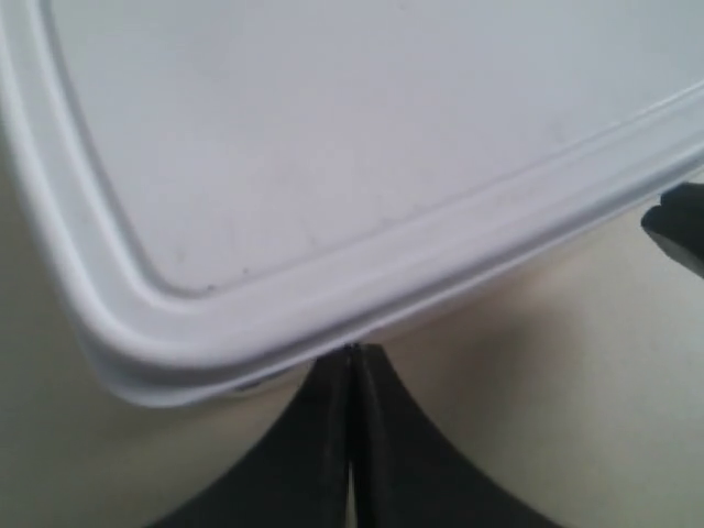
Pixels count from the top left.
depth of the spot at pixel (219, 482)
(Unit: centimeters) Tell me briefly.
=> The spot at pixel (219, 482) lies at roughly 6.7 centimeters from the camera.
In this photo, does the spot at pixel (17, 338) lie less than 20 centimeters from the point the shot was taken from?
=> yes
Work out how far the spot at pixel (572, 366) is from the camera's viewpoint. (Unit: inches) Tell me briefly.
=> In camera coordinates, the spot at pixel (572, 366) has a depth of 6.3 inches.
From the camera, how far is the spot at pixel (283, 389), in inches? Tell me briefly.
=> The camera sees the spot at pixel (283, 389) at a depth of 6.0 inches.
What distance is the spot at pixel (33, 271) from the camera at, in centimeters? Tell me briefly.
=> Seen from the camera, the spot at pixel (33, 271) lies at a depth of 16.2 centimeters.
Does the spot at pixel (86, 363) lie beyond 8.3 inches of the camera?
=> no
